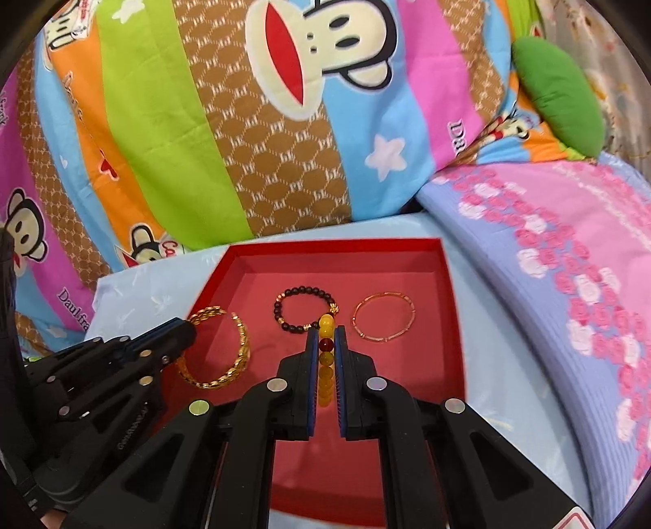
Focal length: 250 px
How far away does point (x=432, y=202) sit from the point where this was shot, in inches? Return JSON. Answer: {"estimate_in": 11.9}
the camera and point (x=197, y=186) more than 6.5 inches apart? Return JSON. Answer: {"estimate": true}
Quick one: the red tray near (x=434, y=298) or point (x=264, y=245), which is farther out from the camera? Return JSON. Answer: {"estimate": "point (x=264, y=245)"}
Estimate, in the real 3D scene, the distance from the red tray near (x=434, y=298) to point (x=348, y=267). (in inches) Return JSON. Answer: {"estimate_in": 3.9}
Would you say point (x=490, y=251) lies more than 3.7 inches from where the camera is? Return JSON. Answer: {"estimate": true}
